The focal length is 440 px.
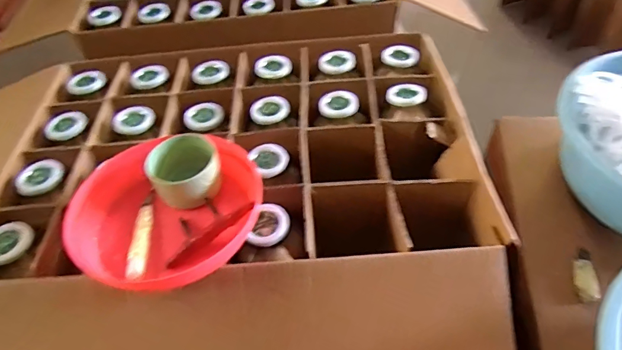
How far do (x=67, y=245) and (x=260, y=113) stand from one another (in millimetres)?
347

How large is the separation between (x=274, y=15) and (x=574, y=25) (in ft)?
3.502

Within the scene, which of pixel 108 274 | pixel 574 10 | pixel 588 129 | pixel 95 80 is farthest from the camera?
pixel 574 10

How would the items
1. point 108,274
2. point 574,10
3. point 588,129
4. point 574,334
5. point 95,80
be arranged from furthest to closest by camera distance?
point 574,10 → point 95,80 → point 588,129 → point 574,334 → point 108,274

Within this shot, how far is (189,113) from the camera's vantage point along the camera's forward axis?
0.752 m

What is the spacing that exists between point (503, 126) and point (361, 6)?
1.285 feet

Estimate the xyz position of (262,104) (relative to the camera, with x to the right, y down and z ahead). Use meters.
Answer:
(-0.082, -0.118, 0.741)

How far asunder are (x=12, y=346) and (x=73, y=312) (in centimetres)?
9.6

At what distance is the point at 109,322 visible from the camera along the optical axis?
1.790 feet

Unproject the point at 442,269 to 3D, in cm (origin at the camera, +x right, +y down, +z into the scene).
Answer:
(15.9, 11.4, 53.1)

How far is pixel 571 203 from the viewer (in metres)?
0.719

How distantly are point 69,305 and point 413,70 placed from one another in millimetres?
679

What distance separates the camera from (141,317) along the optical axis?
1.725 feet

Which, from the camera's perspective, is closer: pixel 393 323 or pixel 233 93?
pixel 393 323

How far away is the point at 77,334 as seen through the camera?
55.8cm

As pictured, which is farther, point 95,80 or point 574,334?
point 95,80

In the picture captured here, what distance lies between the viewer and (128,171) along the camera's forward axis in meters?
0.607

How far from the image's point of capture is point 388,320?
534 millimetres

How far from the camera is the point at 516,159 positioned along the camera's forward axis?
0.806 m

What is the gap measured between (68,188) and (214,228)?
25.4 cm

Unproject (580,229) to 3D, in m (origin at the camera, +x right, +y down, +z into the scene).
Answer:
(0.422, 0.086, 0.686)

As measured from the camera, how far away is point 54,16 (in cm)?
119.5

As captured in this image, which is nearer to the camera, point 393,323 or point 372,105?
point 393,323
